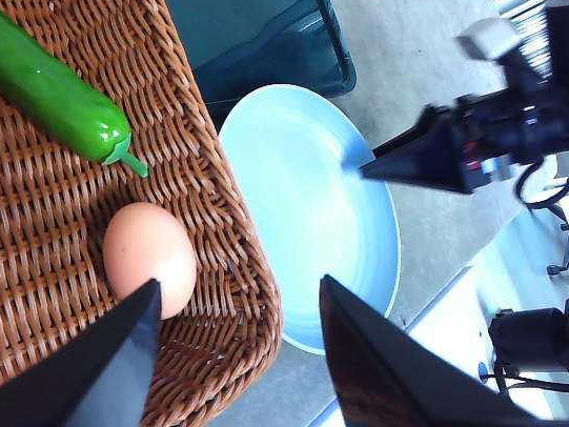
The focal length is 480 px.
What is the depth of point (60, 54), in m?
0.275
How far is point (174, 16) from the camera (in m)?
0.349
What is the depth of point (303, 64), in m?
0.438
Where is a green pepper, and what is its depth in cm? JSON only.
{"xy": [13, 59], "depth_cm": 22.9}
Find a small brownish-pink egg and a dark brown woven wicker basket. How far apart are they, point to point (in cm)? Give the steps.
Small brownish-pink egg: at (150, 256), depth ≈ 23.2 cm
Dark brown woven wicker basket: at (211, 186), depth ≈ 26.1 cm
Gap across the image ≈ 4.3 cm
Depth gap = 26.1 - 23.2 = 2.9 cm
Straight-line distance = sqrt(gap across the image^2 + depth gap^2) = sqrt(4.3^2 + 2.9^2) = 5.2 cm
